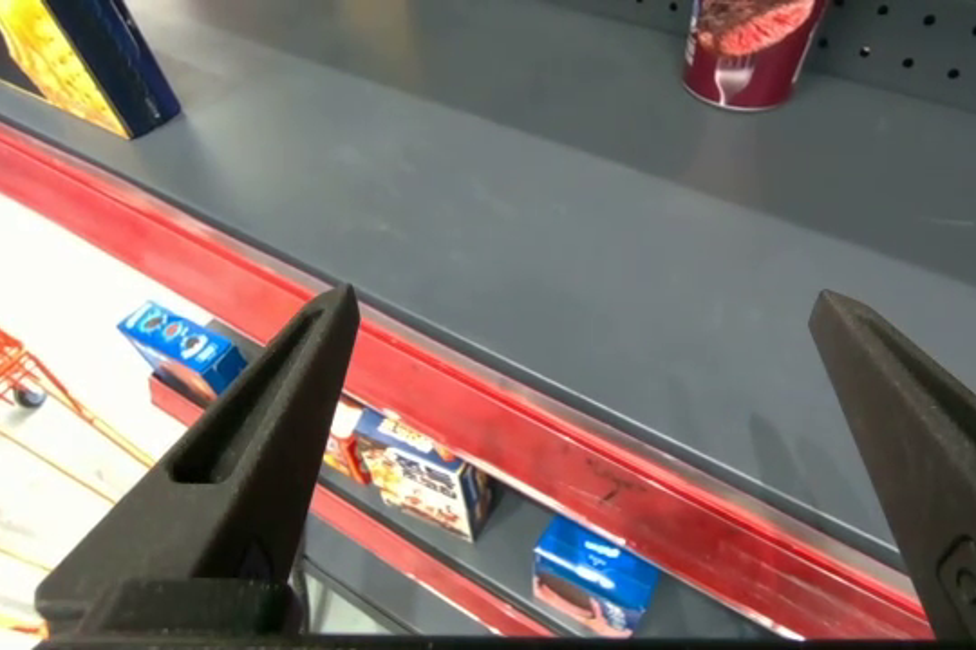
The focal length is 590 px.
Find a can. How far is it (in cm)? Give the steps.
Position in the image: (752, 35)
Opposite edges: (685, 55), (805, 55)
Size in the image = 805 - 685 = 120 px
Physical size ≈ 7.0 cm
Depth = focal length * physical size / size in the image = 590 * 7.0 / 120 = 34.4 cm
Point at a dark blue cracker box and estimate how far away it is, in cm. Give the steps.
Position in the image: (595, 580)
Opposite edges: (536, 549), (645, 610)
Size in the image = sqrt((645 - 536)^2 + (610 - 549)^2) = 125 px
Physical size ≈ 9.8 cm
Depth = focal length * physical size / size in the image = 590 * 9.8 / 125 = 46.3 cm
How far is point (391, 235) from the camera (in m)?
0.306
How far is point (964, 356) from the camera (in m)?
0.271
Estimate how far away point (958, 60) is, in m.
0.377
